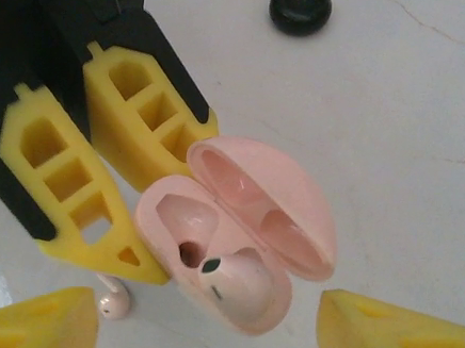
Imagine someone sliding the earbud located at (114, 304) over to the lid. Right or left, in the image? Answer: right
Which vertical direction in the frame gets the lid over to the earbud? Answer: down
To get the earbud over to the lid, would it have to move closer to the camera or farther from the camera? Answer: closer
